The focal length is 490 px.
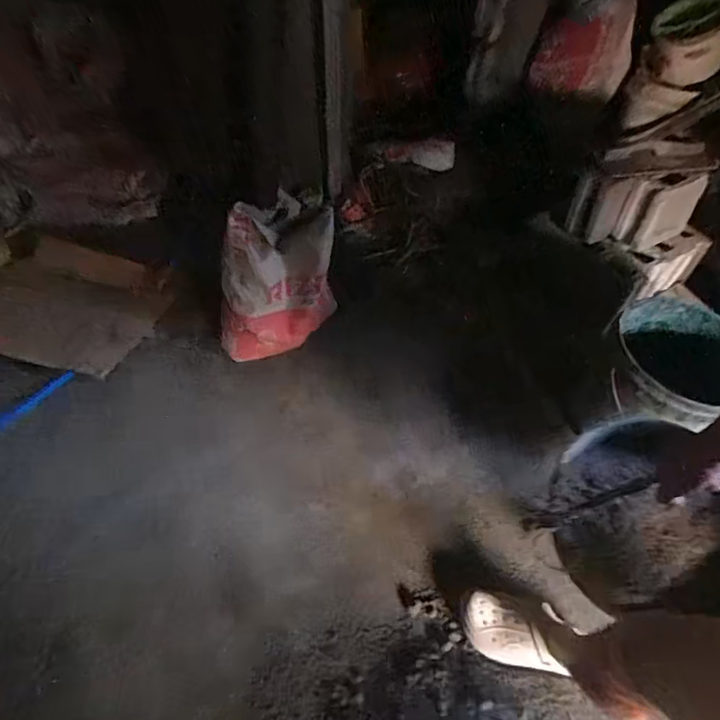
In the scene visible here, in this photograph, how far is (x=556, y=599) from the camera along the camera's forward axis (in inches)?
41.28

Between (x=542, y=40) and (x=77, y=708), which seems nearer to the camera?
(x=77, y=708)

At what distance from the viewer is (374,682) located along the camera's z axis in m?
0.950

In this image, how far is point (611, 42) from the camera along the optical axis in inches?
65.43

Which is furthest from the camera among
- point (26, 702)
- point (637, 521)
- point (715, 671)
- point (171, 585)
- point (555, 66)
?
point (555, 66)

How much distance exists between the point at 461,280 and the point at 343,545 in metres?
0.846

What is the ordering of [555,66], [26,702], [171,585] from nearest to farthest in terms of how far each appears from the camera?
[26,702]
[171,585]
[555,66]

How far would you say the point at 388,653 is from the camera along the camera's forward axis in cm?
98.6

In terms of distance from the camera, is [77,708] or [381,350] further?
[381,350]

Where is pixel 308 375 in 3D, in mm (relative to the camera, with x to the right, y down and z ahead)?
(-151, 46, 1445)

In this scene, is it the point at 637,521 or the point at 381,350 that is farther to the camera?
the point at 381,350

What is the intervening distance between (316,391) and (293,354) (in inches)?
5.08

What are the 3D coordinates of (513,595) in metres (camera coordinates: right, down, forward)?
(0.327, 0.501, 1.048)

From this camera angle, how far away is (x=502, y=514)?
1181 mm

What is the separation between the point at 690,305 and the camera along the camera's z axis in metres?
1.157

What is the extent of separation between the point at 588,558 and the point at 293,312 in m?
0.886

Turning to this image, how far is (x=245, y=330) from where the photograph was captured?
1313 mm

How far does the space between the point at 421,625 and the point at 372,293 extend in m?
0.910

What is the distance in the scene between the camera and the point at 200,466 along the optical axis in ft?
4.126

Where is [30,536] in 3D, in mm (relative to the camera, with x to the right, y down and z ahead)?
(-715, 382, 1072)

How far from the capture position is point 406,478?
124.7 centimetres

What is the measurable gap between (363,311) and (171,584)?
2.894 feet

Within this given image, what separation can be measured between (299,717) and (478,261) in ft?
4.116
